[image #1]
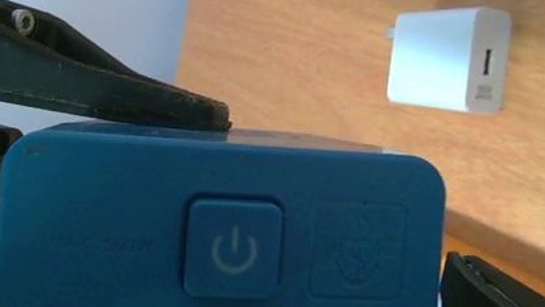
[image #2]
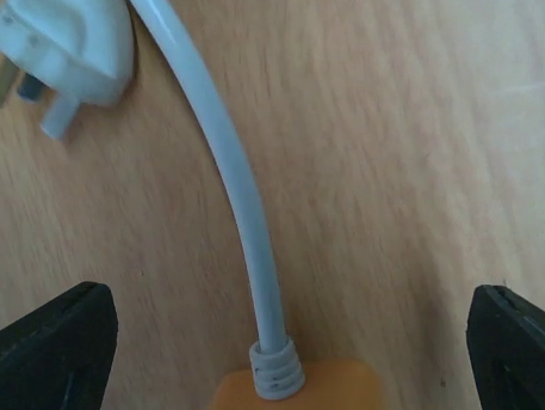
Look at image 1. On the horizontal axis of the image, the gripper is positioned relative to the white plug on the left.
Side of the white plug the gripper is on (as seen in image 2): right
